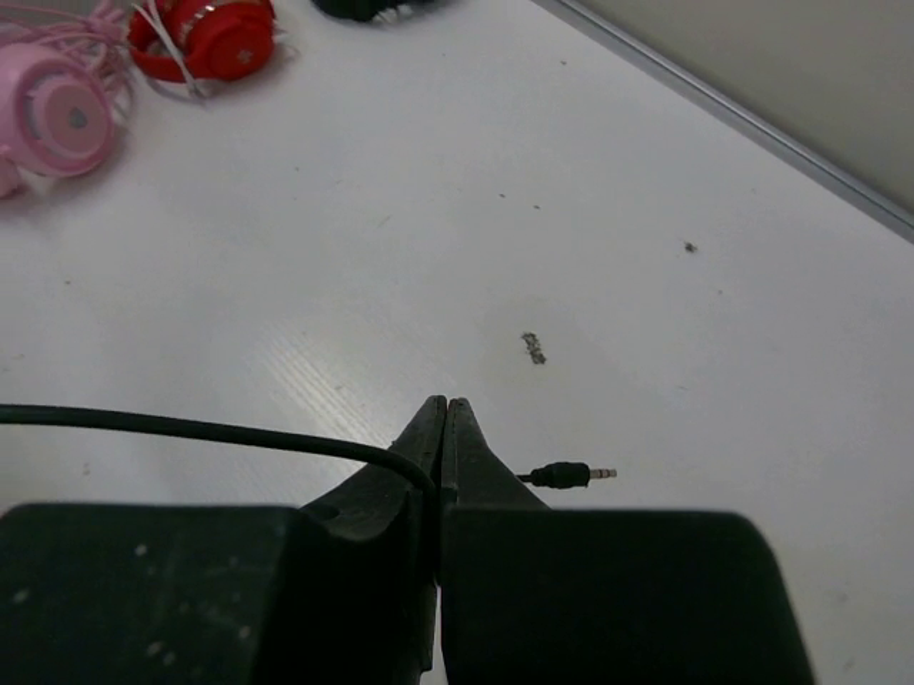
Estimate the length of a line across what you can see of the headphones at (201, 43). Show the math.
Actual size: about 14.0 cm
Edges: (129, 43), (273, 43)
Size in the image = 273 - 129 = 144 px
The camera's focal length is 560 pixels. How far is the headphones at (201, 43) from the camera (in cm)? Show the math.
Distance = focal length * actual size / size in the image = 560 * 14.0 / 144 = 54.4 cm
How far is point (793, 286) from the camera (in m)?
0.462
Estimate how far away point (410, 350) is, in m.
0.436
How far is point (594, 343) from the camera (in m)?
0.439
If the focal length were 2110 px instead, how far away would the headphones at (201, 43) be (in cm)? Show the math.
Distance = focal length * actual size / size in the image = 2110 * 14.0 / 144 = 205.1 cm
